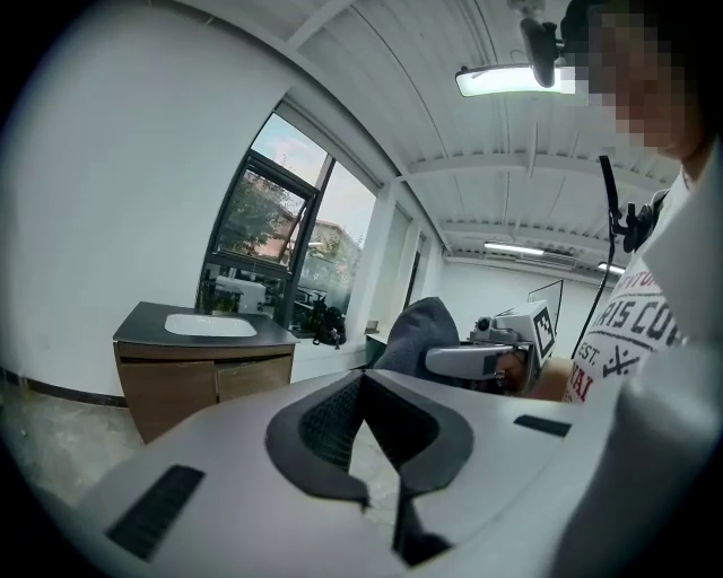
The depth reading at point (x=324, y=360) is 1.70 m.
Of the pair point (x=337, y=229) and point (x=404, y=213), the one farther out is point (x=404, y=213).
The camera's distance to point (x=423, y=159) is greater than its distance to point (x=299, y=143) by 0.49 m.
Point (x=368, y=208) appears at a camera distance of 2.27 m.
